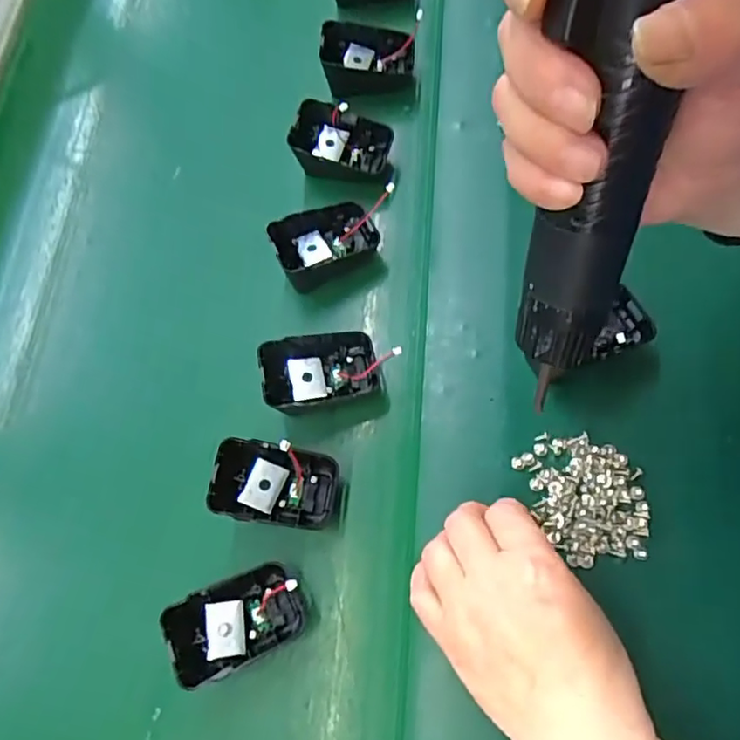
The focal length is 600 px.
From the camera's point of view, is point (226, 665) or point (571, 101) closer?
point (571, 101)

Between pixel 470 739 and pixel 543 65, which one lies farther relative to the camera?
pixel 470 739

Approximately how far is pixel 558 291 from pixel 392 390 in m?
0.174

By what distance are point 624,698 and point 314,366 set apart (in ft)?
0.763

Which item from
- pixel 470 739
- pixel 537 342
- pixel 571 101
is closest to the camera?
pixel 571 101

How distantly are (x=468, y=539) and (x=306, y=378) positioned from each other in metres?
0.140

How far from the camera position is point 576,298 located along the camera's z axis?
0.216 metres

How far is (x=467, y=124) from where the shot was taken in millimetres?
424

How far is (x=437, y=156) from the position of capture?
1.386 ft

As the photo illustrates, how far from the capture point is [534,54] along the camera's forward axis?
0.551ft

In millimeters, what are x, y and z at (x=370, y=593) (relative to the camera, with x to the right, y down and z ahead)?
(0, 127, 338)

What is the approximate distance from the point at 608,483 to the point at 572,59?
0.767 ft

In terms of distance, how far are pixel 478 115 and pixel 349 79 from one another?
0.326 ft

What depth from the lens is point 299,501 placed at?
34.9 cm

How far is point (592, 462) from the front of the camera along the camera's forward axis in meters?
0.332

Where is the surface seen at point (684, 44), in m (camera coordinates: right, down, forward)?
(0.074, -0.077, 0.141)

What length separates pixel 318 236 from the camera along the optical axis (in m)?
0.400

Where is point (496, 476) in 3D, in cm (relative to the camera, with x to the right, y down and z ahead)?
(7.3, 6.1, 34.3)

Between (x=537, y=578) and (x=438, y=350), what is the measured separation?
15.7 cm

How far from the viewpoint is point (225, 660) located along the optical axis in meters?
0.314

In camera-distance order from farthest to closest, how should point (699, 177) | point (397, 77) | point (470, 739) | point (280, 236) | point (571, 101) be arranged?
point (397, 77) > point (280, 236) > point (470, 739) > point (699, 177) > point (571, 101)

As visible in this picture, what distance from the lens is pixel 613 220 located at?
0.197 metres

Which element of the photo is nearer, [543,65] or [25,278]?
[543,65]
